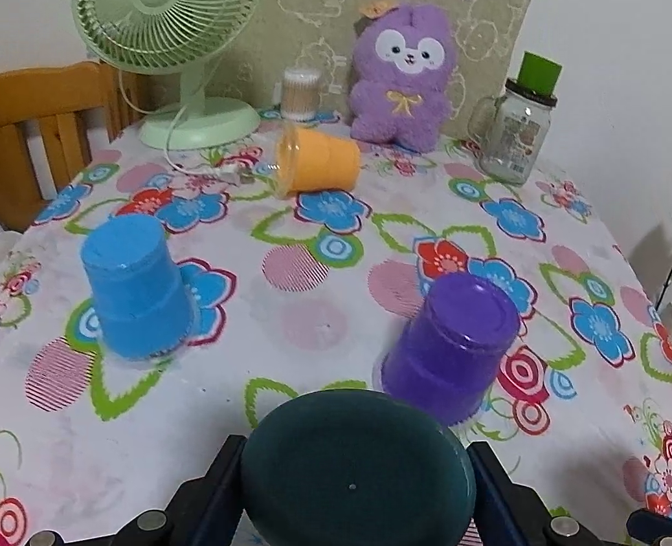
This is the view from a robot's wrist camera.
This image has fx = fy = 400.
Q1. Relative to the camera, is pixel <166, 387> nearer than pixel <409, 158>? Return a boolean.
A1. true

Q2. i need the depth for pixel <590, 288>
Measure in cm. Leave out the unit.
A2. 36.4

Q3. Range to pixel <314, 228> in cm? Leave out the unit.
A3. 36.8

